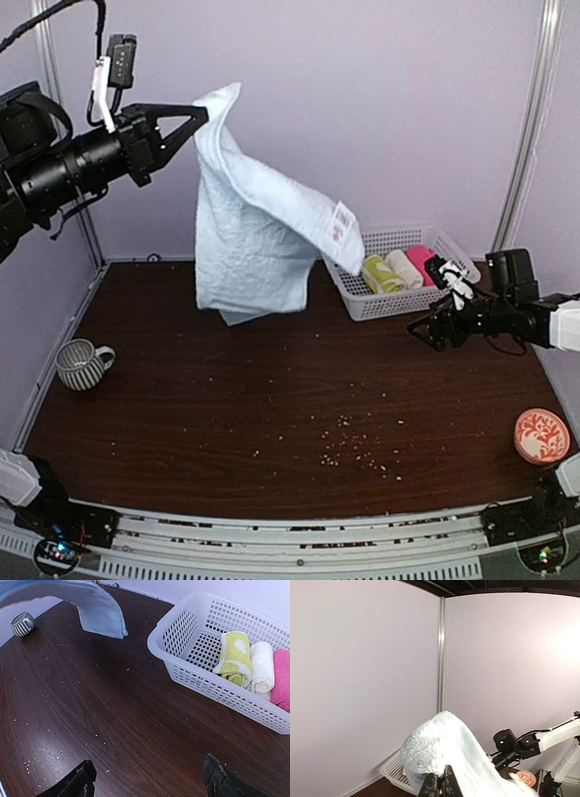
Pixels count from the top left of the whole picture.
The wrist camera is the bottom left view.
Q1. Determine if the yellow-green patterned towel at (236, 657) is positioned left of the end effector.
A1. no

Q2. Compute the left/right, up/down and forward/back components of the move to the white basket at (181, 625), in the hand frame. A rough figure will do.
A2. right by 66 mm, up by 87 mm, forward by 250 mm

Q3. I need the distance from the fingertips to the cream roll at (261, 668). A rough figure will do.
A3. approximately 278 mm

Q4. What advance is still needed to bring the fingertips level with the yellow-green patterned towel at (236, 657)? A rough figure will do.
A4. approximately 187 mm

Q5. In camera terms, does the TCP go up or down to point at the yellow-green patterned towel at (236, 657)?
A5. up

